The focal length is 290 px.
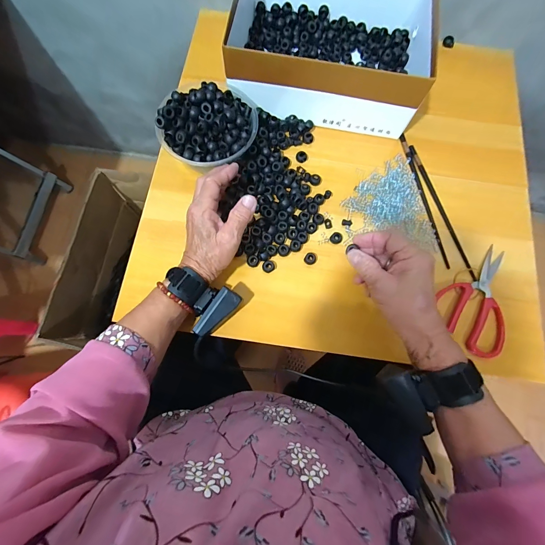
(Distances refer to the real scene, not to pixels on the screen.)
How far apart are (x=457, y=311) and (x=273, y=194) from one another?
31.4 cm

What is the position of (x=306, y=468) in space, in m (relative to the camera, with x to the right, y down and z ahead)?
(0.034, 0.192, 0.280)

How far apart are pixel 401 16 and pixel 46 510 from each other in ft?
2.564

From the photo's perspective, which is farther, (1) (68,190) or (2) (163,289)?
(1) (68,190)

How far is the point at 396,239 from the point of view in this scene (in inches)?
12.82

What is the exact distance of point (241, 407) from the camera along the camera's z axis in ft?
1.314

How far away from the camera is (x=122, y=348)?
295mm

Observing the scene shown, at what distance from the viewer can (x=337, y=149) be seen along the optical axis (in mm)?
481

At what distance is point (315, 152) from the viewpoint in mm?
475

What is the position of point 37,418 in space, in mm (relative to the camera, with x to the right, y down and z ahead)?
(-195, 122, 238)

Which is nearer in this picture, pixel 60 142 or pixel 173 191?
pixel 173 191

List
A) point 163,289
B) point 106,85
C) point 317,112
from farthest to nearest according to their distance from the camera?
1. point 106,85
2. point 317,112
3. point 163,289

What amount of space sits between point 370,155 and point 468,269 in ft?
0.769

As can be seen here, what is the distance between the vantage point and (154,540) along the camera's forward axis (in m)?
0.195

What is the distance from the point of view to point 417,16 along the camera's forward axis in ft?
1.628

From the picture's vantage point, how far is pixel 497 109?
1.657 feet

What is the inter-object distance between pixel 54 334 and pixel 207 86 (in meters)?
0.624

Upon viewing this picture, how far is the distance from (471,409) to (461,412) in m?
0.010

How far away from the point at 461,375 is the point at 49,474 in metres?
0.357

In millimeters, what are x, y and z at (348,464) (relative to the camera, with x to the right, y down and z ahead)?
(83, 211, 315)

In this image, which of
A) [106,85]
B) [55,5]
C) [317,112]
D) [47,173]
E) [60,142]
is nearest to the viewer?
[317,112]

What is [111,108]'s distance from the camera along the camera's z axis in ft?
2.774
